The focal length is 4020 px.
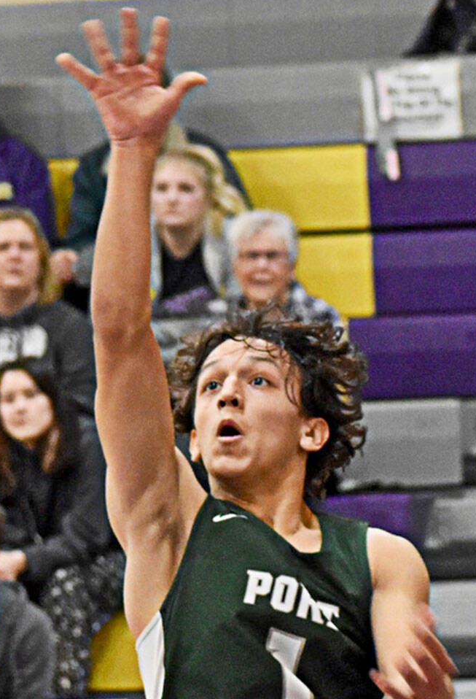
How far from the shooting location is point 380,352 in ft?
48.1

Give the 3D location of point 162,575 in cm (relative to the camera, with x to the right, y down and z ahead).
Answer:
(-11, 33, 589)

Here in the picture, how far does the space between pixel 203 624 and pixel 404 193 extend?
9605 millimetres

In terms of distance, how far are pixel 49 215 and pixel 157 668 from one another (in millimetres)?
9329

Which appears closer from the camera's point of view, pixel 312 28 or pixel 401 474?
pixel 401 474

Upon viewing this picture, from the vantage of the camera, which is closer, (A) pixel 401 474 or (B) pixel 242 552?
(B) pixel 242 552

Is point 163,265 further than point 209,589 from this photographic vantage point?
Yes

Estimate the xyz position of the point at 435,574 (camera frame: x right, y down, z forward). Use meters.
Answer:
(0.64, 0.73, 13.10)

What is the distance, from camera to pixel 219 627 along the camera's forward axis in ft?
18.8

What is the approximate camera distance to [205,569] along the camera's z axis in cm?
584

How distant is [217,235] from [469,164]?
1613 mm

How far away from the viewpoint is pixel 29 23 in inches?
704

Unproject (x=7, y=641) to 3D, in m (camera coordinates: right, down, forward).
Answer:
(-0.65, 0.82, 11.31)

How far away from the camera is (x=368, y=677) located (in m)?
5.84

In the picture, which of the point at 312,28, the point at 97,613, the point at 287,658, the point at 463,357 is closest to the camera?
the point at 287,658

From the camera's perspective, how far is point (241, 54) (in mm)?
17431

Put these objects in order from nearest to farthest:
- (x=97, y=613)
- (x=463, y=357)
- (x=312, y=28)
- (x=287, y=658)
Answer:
(x=287, y=658), (x=97, y=613), (x=463, y=357), (x=312, y=28)

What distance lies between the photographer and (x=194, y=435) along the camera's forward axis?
20.1 ft

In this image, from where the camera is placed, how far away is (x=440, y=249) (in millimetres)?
15017

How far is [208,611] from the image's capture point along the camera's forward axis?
5.77 m

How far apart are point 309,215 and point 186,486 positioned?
9.42 m

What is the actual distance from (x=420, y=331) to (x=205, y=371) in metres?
8.57

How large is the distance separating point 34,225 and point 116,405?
788cm
